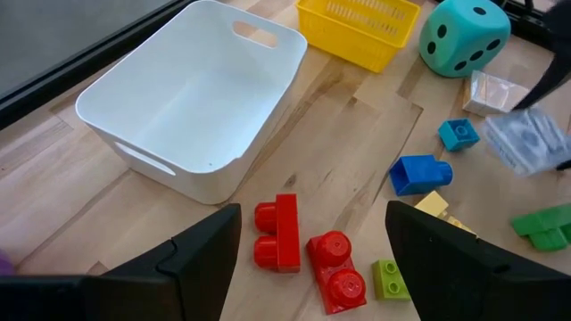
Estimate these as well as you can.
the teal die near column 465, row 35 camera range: 367 mm
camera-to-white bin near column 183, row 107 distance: 336 mm
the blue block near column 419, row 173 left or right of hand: right
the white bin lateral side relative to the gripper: left
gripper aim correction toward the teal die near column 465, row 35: right 216 mm / up 85 mm
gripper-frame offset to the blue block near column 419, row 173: right 122 mm / down 53 mm / forward 174 mm
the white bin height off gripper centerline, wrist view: up 2 mm
